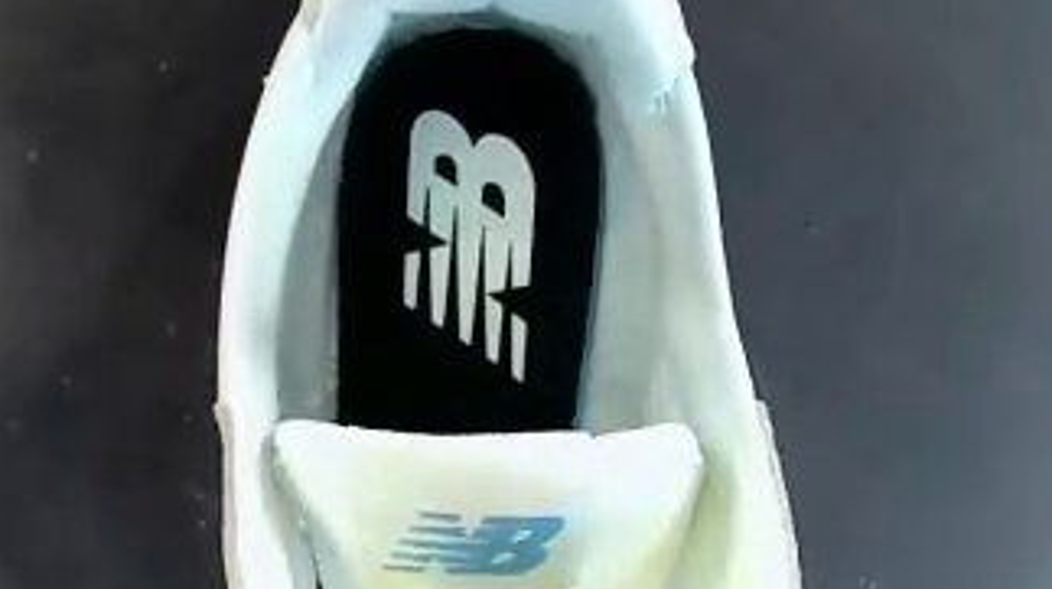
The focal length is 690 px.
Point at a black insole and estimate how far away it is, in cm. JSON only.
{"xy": [470, 200], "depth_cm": 14.7}
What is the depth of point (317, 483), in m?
0.101
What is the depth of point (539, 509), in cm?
10.1
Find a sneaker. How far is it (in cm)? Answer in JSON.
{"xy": [405, 174], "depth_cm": 14.6}
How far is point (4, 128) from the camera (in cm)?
16.8
